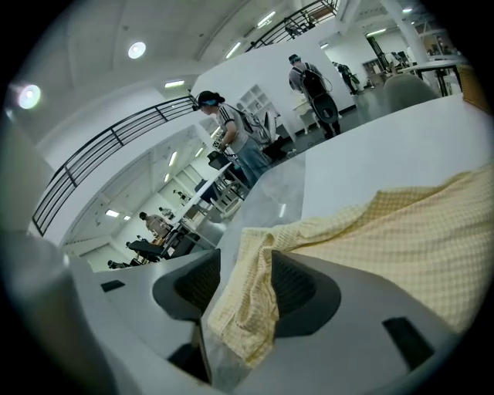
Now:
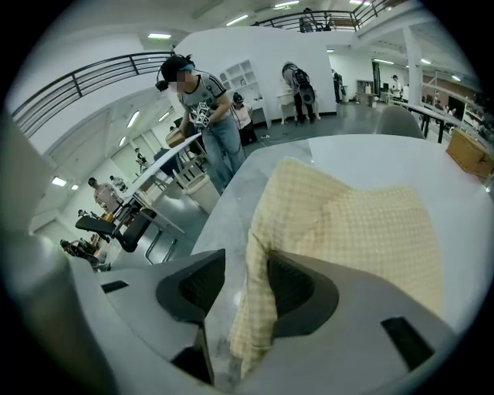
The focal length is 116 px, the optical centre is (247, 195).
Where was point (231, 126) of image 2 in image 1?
[253, 149]
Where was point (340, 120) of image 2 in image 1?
[364, 111]
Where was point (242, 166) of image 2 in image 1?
[252, 189]
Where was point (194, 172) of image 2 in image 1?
[231, 197]
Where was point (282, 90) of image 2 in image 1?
[296, 102]
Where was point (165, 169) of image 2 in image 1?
[205, 197]
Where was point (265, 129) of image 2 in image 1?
[291, 143]
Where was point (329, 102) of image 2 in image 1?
[345, 96]
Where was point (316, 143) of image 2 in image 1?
[313, 151]
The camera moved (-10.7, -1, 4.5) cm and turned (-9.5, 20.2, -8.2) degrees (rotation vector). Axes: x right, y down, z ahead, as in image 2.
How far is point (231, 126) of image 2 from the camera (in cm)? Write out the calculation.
Same point in image 1: (253, 149)
Lens distortion: too large to triangulate
Depth by eye ≈ 101.3 cm
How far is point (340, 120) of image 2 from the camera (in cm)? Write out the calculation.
Same point in image 1: (364, 111)
Lens distortion: too large to triangulate
Depth by eye ≈ 209.2 cm
